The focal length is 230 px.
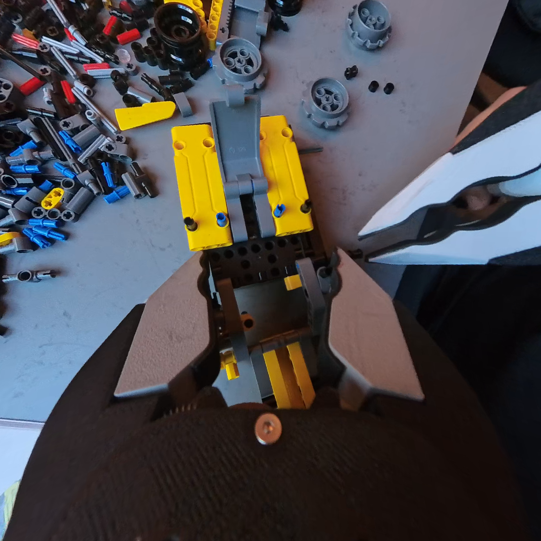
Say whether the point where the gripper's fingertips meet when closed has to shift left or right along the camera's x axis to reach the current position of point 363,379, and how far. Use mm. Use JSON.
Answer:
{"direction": "right", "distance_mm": 26}

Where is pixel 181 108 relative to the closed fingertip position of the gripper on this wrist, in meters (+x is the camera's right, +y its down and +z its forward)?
(-0.062, -0.098, 0.006)

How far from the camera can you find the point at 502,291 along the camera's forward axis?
21.7cm

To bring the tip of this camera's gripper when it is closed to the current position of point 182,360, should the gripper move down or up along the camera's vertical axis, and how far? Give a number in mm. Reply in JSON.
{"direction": "down", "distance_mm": 42}

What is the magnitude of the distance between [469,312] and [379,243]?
140mm

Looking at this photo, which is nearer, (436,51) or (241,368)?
(241,368)

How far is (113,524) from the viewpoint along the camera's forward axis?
1.50 inches

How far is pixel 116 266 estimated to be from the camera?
0.14 metres

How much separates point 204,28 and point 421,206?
19.5 cm

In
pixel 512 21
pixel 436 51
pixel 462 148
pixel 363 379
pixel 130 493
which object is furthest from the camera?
pixel 512 21

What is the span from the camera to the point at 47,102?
0.15 meters

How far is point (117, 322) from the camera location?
0.14 meters

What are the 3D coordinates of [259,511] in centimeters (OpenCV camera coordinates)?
(-0.2, 4.2, 3.9)

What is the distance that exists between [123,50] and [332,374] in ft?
0.80

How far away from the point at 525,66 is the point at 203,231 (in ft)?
3.18

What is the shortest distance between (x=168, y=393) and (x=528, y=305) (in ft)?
0.92

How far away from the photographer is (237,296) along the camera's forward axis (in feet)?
0.50

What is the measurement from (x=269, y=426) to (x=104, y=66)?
23.3 cm

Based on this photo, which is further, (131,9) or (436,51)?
(436,51)

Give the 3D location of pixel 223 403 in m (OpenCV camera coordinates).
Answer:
(-0.012, 0.034, 0.059)

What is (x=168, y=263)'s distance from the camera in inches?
5.93

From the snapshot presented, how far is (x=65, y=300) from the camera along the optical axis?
0.455 ft

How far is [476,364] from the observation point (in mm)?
202

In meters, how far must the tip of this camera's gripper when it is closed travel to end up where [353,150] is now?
0.11

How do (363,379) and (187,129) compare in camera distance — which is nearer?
(363,379)

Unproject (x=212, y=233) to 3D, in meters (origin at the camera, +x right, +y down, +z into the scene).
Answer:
(-0.032, -0.020, 0.123)

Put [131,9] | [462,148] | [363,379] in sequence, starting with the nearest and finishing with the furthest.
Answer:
[363,379]
[462,148]
[131,9]
